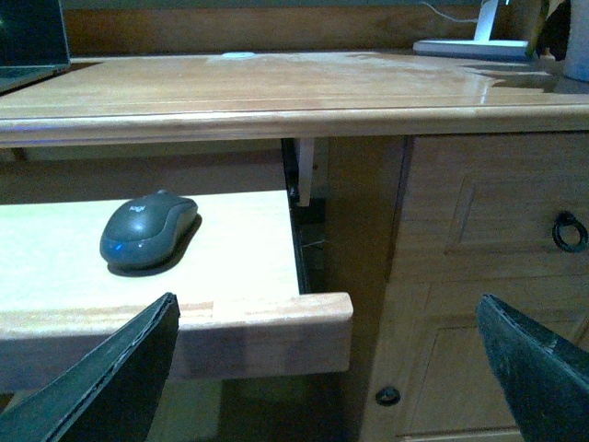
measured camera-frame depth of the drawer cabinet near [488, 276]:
46.9 centimetres
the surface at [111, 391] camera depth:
7.1 centimetres
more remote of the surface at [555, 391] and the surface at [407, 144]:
the surface at [407, 144]
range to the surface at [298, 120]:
35.1 centimetres
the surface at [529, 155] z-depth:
38.3 centimetres
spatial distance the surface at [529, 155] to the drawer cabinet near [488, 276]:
16.4 centimetres
